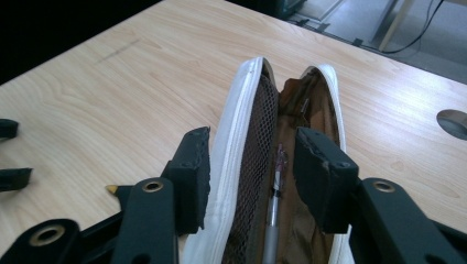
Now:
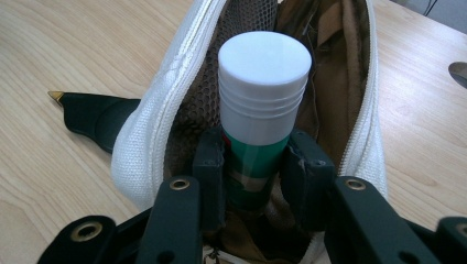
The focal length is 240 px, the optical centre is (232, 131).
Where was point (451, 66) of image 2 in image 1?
[439, 114]
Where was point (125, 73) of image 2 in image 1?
[159, 159]
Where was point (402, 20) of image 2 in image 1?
[390, 73]
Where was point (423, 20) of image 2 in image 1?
[410, 70]
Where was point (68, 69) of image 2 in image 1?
[116, 161]
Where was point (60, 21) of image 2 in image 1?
[104, 117]
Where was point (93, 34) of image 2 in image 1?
[130, 126]
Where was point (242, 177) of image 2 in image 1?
out of view
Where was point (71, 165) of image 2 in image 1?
hidden
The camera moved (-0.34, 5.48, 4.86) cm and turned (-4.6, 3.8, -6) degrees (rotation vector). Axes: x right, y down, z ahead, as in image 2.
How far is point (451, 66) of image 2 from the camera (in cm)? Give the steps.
Same point in image 1: (439, 114)
Lens distortion: small
Without the rotation = (439, 114) rotated by (4.6, -3.8, 6) degrees = (415, 116)
Parallax in y = 116 - 66 = 50 px
Pixels from centre = 116 - 131 = -15 px
Depth = (focal length * move down - pixels from centre * move ahead) / parallax = (240 * 5.48 - (-15) * 4.86) / 50 = (1315.2 - (-72.9)) / 50 = 1388.1 / 50 = 27.8 cm
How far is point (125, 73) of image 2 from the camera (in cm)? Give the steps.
Same point in image 1: (159, 159)
Lens distortion: small
Without the rotation = (159, 159) rotated by (4.6, -3.8, 6) degrees = (140, 131)
Parallax in y = 131 - 73 = 58 px
Pixels from centre = 131 - 131 = 0 px
Depth = (focal length * move down - pixels from centre * move ahead) / parallax = (240 * 5.48 - 0 * 4.86) / 58 = (1315.2 - 0) / 58 = 1315.2 / 58 = 22.7 cm
